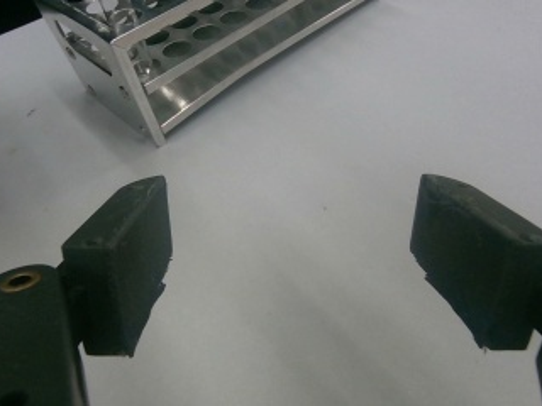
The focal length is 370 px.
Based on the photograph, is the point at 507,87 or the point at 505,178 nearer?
the point at 505,178

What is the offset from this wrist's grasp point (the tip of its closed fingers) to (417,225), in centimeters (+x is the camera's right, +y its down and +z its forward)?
(3.2, 0.0, -1.3)

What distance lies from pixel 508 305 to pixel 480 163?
150 millimetres

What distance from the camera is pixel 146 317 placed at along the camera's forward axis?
84 mm

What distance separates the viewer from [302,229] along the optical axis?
7.42 inches

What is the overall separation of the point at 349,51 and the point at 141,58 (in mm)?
156

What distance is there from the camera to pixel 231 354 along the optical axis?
0.506ft

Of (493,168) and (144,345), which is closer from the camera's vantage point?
(144,345)

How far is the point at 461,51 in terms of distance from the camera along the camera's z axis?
0.266 meters

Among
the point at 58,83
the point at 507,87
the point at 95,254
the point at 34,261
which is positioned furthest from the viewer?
the point at 58,83

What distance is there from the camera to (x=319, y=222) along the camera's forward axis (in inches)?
7.47

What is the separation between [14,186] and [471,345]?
26.2cm

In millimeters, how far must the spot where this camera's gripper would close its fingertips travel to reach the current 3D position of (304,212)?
83

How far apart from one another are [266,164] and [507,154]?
0.439 ft

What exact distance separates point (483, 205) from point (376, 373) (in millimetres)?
91

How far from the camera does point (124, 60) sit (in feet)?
0.616

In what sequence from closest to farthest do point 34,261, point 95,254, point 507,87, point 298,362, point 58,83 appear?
point 95,254, point 298,362, point 34,261, point 507,87, point 58,83

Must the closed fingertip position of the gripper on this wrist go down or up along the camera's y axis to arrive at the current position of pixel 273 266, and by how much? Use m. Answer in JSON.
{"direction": "down", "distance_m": 0.024}

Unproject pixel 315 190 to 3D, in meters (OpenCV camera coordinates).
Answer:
(0.024, -0.007, 0.203)

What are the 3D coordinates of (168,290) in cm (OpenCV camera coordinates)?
(-4.9, 4.2, 17.5)

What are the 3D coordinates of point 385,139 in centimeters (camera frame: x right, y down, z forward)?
(6.8, -3.8, 22.1)

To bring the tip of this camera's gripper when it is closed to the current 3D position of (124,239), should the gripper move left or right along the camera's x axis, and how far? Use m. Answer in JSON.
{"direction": "left", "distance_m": 0.037}

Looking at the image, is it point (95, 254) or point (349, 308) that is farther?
point (349, 308)

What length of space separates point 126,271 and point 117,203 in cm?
1.9

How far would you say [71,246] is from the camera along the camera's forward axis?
6.9 cm

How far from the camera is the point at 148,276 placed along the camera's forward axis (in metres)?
0.086

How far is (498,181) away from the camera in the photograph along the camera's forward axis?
0.194 meters
